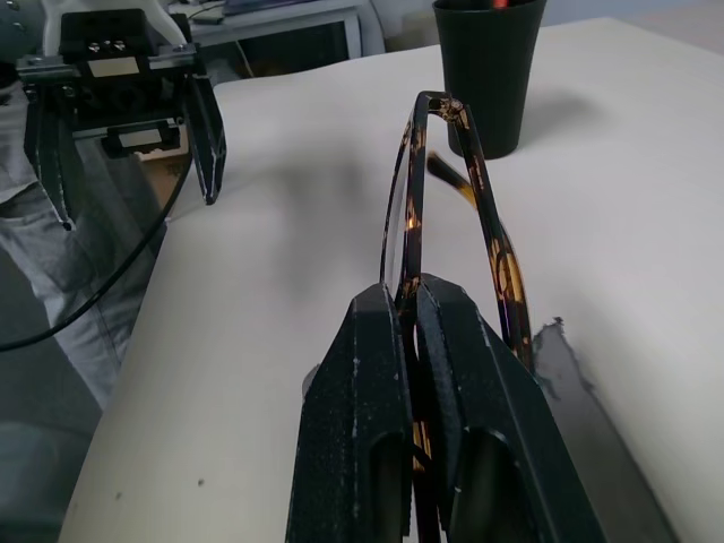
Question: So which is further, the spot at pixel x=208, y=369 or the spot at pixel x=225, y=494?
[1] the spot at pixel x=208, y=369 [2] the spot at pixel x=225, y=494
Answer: 1

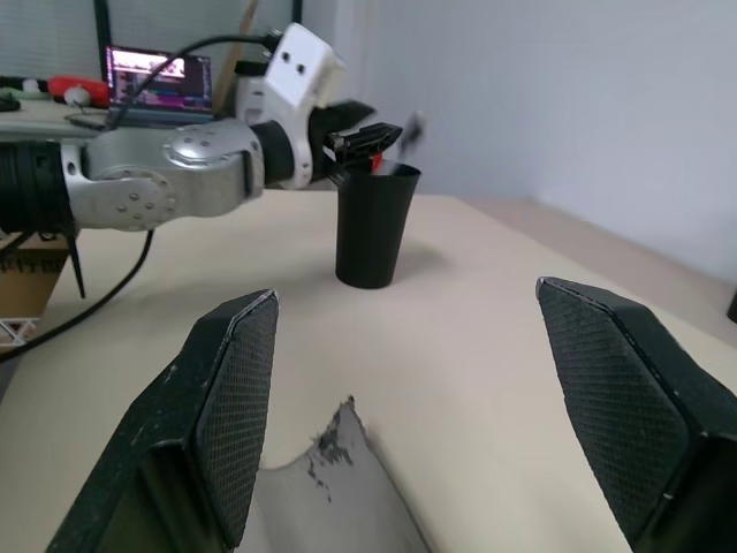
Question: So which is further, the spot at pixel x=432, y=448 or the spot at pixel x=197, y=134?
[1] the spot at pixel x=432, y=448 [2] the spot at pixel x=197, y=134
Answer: 2

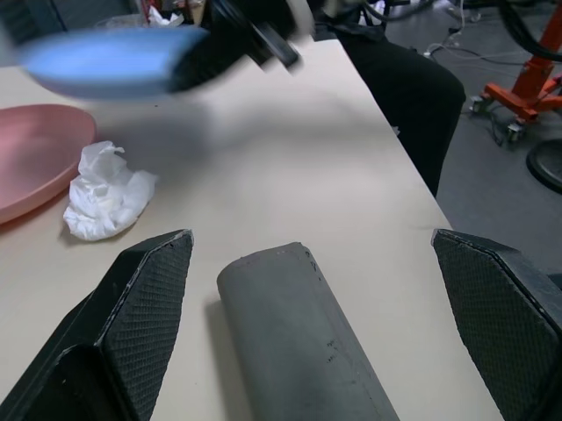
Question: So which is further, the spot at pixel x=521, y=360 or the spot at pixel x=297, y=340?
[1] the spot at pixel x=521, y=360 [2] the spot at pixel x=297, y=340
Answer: 2

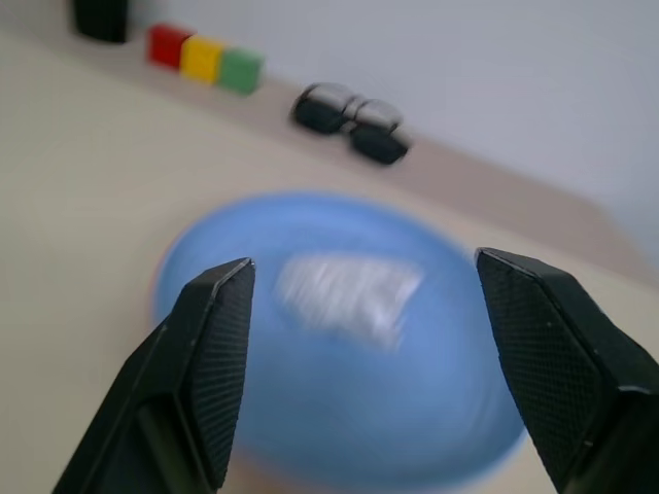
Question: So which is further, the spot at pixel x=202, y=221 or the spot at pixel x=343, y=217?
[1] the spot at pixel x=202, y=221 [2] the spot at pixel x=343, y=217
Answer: 2

